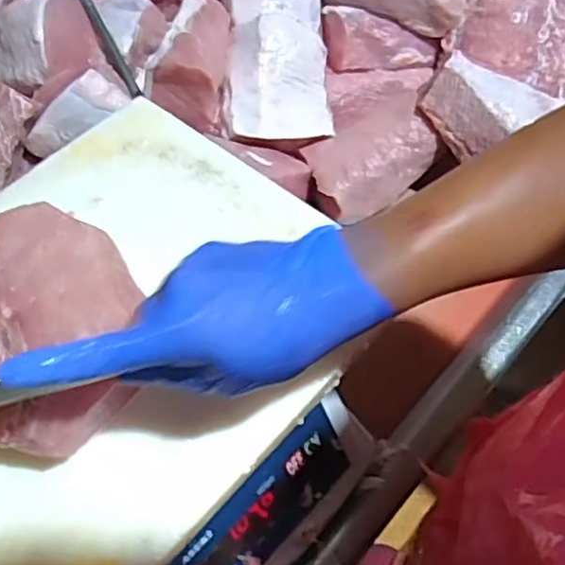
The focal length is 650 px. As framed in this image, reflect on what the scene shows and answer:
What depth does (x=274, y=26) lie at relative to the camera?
707 mm

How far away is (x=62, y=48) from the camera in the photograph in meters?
0.698

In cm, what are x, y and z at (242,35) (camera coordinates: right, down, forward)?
(-4.4, -27.7, 72.0)

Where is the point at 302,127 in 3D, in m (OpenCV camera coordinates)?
(0.022, -0.171, 0.714)

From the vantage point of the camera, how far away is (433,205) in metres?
0.355

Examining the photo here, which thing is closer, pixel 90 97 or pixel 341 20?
pixel 90 97

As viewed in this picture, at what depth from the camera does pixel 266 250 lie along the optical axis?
365 mm

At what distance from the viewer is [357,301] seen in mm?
343

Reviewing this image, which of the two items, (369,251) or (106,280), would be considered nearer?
(369,251)

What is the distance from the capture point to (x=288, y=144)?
711 mm

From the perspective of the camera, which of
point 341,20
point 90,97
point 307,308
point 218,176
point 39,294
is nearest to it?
point 307,308

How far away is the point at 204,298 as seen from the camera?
0.331 m

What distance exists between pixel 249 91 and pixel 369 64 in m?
0.175

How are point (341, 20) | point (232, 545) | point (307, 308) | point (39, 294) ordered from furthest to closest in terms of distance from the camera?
point (341, 20)
point (232, 545)
point (39, 294)
point (307, 308)

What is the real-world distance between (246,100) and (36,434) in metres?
0.449

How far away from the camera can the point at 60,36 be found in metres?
0.697

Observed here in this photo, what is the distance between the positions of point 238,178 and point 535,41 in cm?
43.8

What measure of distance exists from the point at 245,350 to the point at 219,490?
0.113 meters

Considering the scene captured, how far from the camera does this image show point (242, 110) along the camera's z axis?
2.280ft

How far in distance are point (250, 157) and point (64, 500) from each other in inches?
15.75

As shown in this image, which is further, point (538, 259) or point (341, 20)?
point (341, 20)

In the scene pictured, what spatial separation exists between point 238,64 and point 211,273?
17.40 inches

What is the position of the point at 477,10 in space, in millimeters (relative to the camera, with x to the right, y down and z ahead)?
(227, -318, 767)
